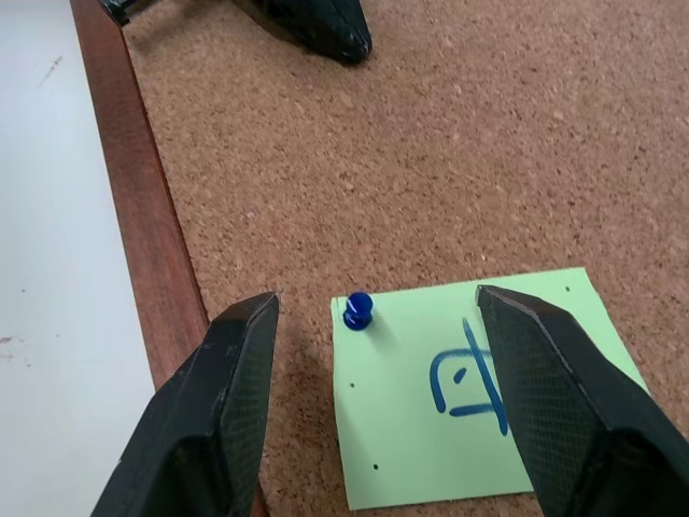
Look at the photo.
### From the camera, how far is the spot at pixel (x=517, y=452)?
[A] 0.099 metres [B] 0.286 metres [C] 0.169 metres
[A]

### The spot at pixel (x=406, y=99) — depth?
[A] 0.215 metres [B] 0.153 metres [C] 0.426 metres [D] 0.303 metres
[B]

### Hey, which is nearer the camera, the spot at pixel (x=514, y=101) or the spot at pixel (x=51, y=88)?
[A] the spot at pixel (x=514, y=101) [B] the spot at pixel (x=51, y=88)
[A]

### Is it the spot at pixel (x=529, y=291) or the spot at pixel (x=181, y=69) that's farther from the camera?
[A] the spot at pixel (x=529, y=291) [B] the spot at pixel (x=181, y=69)
[B]

### I'm wondering how far the spot at pixel (x=181, y=69) is from the spot at pixel (x=406, y=99).
[A] 0.091 metres [B] 0.371 metres [C] 0.184 metres
[A]

### How far is the spot at pixel (x=517, y=452) located from the spot at pixel (x=529, y=291)?
[A] 0.042 metres [B] 0.093 metres
[A]

### the depth at the spot at pixel (x=568, y=183)?
[A] 0.133 metres [B] 0.237 metres
[A]

